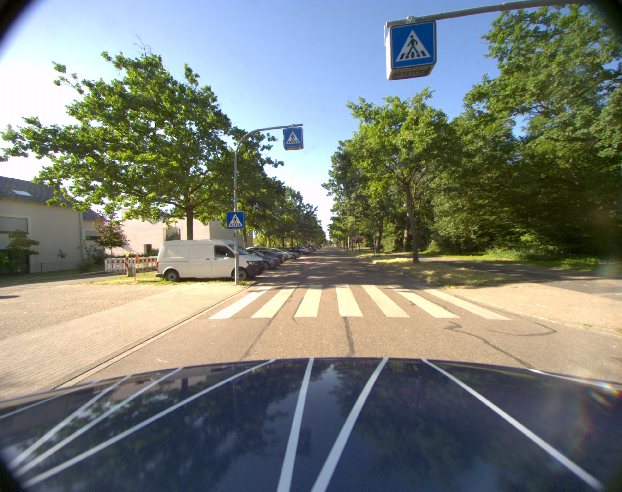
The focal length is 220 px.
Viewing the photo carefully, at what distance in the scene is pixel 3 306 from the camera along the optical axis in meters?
7.31

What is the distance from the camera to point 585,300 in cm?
589

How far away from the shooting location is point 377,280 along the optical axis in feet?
34.8

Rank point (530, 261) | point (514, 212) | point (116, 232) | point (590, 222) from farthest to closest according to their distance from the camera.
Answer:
point (116, 232)
point (514, 212)
point (530, 261)
point (590, 222)

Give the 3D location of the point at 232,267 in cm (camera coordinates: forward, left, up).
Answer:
(1025, 374, -90)

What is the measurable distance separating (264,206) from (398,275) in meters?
17.0

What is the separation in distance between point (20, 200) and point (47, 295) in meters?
20.2

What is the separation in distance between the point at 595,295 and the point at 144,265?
27.0m

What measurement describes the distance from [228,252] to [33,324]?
5.65 m

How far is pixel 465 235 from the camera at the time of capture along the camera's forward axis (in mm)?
23528

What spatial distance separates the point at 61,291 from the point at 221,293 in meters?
7.47

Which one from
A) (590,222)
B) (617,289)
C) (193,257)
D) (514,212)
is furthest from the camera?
(514,212)

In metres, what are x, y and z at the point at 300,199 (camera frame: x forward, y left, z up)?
(61.62, 3.26, 13.90)

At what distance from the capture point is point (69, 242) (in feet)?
76.7

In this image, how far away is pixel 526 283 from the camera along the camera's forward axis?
8.12m

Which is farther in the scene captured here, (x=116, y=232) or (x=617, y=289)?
(x=116, y=232)

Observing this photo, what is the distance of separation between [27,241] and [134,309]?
22.4 meters

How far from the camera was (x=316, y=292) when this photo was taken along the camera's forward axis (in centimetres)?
785

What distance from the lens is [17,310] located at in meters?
6.78

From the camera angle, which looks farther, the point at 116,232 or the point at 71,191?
the point at 116,232

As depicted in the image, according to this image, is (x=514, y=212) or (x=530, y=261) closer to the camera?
(x=530, y=261)

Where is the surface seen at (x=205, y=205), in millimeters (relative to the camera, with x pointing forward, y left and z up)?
(17845, 8732, 3513)

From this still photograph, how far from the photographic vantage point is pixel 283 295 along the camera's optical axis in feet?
25.7
